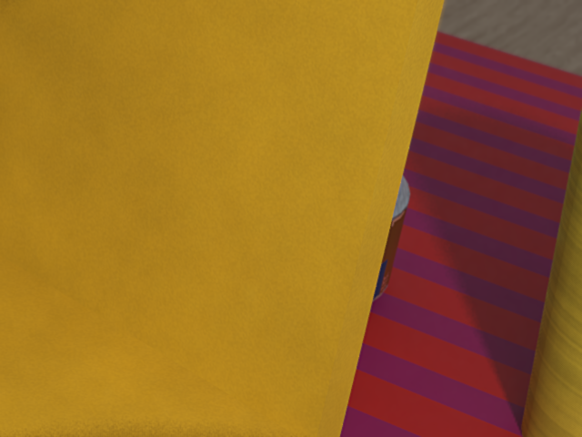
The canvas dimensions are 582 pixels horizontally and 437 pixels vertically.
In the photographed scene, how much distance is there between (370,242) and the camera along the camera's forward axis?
29.3 cm

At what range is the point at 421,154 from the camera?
1.702 feet

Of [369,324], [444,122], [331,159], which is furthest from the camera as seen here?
[444,122]

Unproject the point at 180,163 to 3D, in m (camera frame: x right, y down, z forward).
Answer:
(-0.025, -0.013, 0.317)

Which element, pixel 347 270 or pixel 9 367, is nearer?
pixel 347 270

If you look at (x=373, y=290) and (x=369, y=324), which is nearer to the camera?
(x=373, y=290)

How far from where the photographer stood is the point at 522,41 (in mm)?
3971

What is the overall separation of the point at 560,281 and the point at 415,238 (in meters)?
0.125

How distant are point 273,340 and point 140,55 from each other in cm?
7.2

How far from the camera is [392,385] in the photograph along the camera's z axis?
0.362 m

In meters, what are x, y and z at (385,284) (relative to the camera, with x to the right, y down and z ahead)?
(0.027, 0.019, 0.399)

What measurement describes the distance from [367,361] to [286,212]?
0.084 metres

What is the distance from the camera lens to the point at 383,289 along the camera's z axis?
0.399 metres

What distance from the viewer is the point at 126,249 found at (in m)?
0.334

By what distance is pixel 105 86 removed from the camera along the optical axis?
1.069 ft

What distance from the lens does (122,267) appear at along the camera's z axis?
0.337 meters

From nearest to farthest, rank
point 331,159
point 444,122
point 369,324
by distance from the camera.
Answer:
point 331,159, point 369,324, point 444,122

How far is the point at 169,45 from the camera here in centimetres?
31.0

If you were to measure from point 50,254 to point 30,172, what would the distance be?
22 millimetres

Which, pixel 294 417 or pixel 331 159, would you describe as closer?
pixel 331 159

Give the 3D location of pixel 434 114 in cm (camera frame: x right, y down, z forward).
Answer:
(5.9, -4.3, 56.3)

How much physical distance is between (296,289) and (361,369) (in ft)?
0.230

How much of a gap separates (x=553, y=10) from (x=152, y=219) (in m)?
4.182
